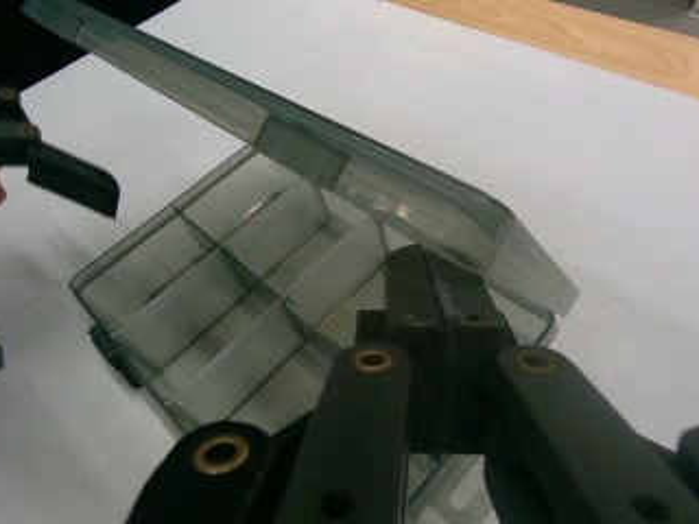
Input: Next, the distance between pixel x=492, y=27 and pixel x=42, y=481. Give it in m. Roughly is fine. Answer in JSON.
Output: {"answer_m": 0.45}
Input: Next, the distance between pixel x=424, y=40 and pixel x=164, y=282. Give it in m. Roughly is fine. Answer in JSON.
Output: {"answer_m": 0.28}
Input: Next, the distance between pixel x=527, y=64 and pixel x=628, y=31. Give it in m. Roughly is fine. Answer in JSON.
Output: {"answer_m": 0.11}
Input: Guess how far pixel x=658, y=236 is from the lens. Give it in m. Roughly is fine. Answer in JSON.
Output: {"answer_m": 0.24}
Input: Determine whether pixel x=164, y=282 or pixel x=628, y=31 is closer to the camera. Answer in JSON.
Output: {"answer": "pixel x=164, y=282"}
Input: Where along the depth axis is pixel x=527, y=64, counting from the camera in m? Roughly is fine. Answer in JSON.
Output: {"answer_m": 0.34}
